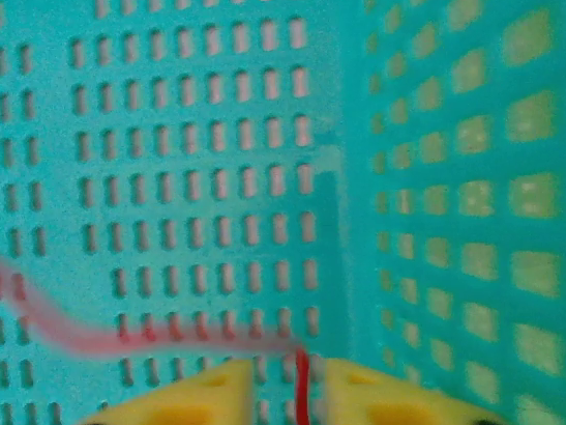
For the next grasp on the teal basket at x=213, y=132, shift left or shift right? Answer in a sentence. To bring the tool in line with the teal basket at x=213, y=132, nudge it left.
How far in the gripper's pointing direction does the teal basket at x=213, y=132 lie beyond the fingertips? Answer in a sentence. The teal basket at x=213, y=132 lies ahead of the gripper tips, along the gripper axis, by 6.0 cm.
